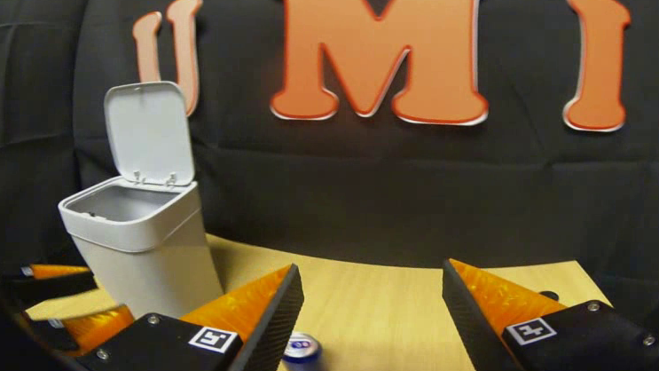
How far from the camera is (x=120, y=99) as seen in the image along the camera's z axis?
475 mm

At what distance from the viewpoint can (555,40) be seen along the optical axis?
0.39 meters

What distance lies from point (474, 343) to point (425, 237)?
603mm

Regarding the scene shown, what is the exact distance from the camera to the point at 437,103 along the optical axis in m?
0.52

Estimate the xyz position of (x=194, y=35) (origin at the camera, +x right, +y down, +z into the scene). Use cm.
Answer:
(-34.4, -39.1, 54.1)

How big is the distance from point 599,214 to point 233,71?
105.8 centimetres

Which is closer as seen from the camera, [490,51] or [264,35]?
[490,51]

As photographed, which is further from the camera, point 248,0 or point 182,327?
point 248,0

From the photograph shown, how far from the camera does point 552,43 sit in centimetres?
39.4

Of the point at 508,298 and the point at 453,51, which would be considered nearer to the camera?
the point at 508,298

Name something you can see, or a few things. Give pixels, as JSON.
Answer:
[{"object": "small blue pop can", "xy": [302, 355]}]

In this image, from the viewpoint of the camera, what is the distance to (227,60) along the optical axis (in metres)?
0.57

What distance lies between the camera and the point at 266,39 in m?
0.53

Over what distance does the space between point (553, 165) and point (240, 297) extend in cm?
68.4

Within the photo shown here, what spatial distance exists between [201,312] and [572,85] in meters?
0.73

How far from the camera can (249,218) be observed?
0.77 m

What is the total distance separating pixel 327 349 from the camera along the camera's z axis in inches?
18.79

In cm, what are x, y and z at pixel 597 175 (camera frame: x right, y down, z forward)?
(67.4, 0.8, 48.2)
